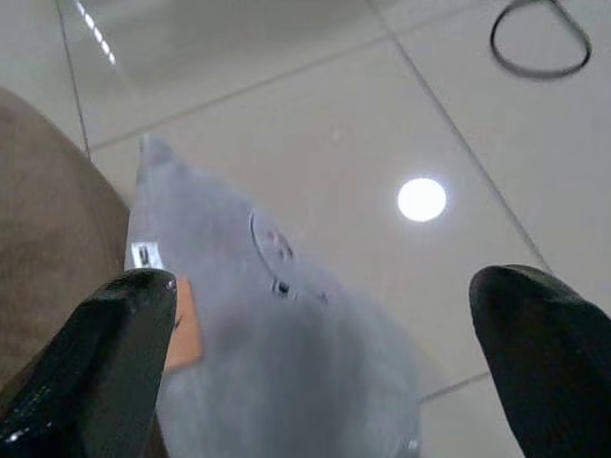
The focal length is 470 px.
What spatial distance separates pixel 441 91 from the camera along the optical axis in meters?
0.758

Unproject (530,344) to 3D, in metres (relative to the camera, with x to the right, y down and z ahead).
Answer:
(0.038, 0.020, 0.081)

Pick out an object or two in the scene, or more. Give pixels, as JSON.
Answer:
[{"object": "orange tag", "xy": [186, 320]}]

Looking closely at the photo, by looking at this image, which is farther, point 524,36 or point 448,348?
point 524,36

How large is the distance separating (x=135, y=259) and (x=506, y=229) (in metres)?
0.533

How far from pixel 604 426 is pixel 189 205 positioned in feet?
0.822

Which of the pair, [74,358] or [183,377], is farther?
[183,377]

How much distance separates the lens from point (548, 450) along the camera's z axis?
76 mm

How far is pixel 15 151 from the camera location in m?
0.322

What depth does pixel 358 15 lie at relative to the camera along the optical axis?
2.771 ft

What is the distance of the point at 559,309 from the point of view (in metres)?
0.078

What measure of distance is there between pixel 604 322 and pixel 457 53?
0.795 m

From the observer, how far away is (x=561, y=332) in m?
0.073

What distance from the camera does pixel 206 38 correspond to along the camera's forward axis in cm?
85.6

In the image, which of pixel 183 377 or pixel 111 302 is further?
pixel 183 377

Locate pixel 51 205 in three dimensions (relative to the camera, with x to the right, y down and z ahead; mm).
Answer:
(-165, -15, 300)

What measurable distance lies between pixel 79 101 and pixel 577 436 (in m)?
0.909

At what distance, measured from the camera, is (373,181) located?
703 mm
